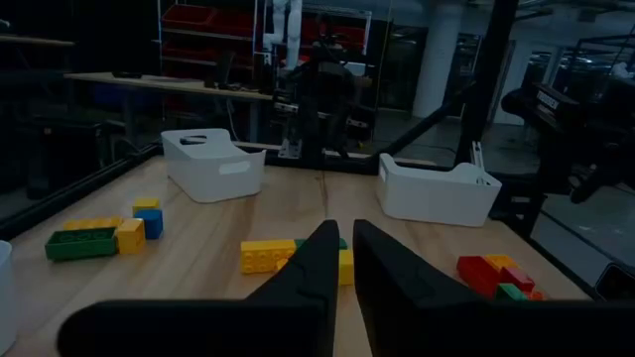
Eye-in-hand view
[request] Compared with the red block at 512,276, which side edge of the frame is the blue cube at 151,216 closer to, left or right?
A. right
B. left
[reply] B
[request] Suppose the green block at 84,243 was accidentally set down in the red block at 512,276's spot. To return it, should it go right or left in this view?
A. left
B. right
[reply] A
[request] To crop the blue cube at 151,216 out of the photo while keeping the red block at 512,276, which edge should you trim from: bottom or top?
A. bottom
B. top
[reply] B
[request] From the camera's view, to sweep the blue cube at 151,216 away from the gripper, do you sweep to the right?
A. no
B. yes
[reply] A
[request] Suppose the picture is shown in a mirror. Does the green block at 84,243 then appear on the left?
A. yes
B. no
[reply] B
